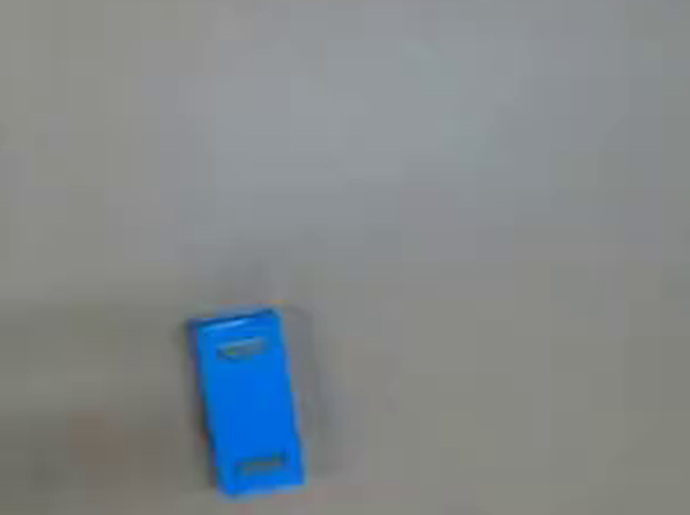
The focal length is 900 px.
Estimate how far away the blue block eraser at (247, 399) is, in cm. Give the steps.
Physical size ≈ 11.1 cm
Edge pixels: (234, 313), (262, 489)
Size in the image = sqrt((262 - 234)^2 + (489 - 313)^2) = 178 px
Distance from the camera = focal length * physical size / size in the image = 900 * 11.1 / 178 = 56.1 cm
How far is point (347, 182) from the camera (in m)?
0.574
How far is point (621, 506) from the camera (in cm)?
58.3
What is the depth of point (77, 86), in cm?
57.0
